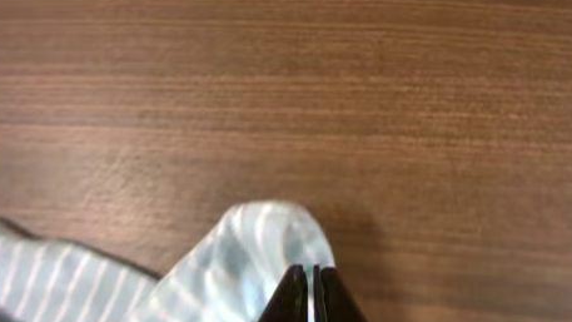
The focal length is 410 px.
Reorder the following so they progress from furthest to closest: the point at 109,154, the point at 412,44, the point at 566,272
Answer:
1. the point at 109,154
2. the point at 412,44
3. the point at 566,272

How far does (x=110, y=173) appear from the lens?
7.64 inches

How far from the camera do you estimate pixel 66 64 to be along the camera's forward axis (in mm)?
209

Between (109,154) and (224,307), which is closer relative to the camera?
(224,307)

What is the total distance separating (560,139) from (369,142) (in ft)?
0.253

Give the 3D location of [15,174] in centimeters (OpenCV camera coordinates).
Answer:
(-12.8, 0.6, 20.4)

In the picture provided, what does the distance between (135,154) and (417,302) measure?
13.8 centimetres

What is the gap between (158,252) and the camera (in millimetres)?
183

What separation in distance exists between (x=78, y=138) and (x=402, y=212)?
0.154 m

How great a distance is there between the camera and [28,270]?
0.632 ft

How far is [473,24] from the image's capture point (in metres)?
0.170

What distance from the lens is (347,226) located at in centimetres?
16.8

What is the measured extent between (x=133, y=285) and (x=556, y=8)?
21.9 centimetres

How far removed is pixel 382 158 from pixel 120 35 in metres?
0.142

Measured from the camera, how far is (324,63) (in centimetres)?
18.1

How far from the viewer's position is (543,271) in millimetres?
150

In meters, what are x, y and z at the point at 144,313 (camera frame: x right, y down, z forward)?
(-0.057, 0.062, 0.176)

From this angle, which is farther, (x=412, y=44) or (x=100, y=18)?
(x=100, y=18)

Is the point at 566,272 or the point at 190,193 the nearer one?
the point at 566,272

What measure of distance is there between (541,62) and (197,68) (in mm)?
154

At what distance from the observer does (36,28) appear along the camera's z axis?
8.51 inches

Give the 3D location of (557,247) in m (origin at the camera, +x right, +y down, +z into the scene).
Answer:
(0.105, 0.034, 0.150)

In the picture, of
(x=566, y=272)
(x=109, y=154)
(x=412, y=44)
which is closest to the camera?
(x=566, y=272)
